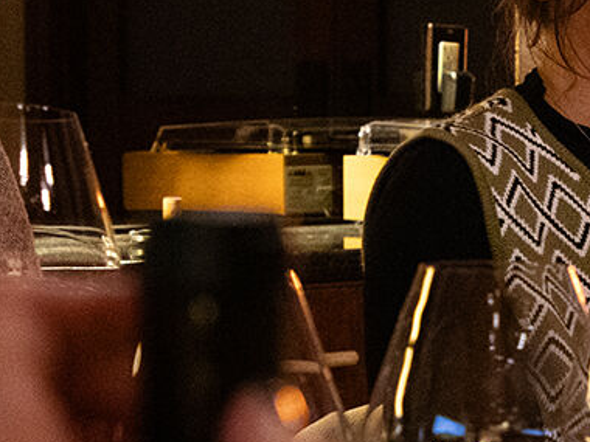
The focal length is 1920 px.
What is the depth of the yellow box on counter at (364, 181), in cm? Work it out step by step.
Opposite edges: (365, 152), (355, 222)
Physical size ≈ 12.5 cm
Apparent size = √((365 − 355)² + (222 − 152)²) = 71 px
Distance from the camera = focal length × physical size ÷ apparent size = 1920 × 12.5 ÷ 71 = 338.0 cm
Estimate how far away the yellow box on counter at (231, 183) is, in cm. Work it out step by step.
Opposite edges: (123, 180), (340, 185)
Physical size ≈ 38.5 cm
Apparent size = √((340 − 123)² + (185 − 180)²) = 217 px
Distance from the camera = focal length × physical size ÷ apparent size = 1920 × 38.5 ÷ 217 = 340.6 cm
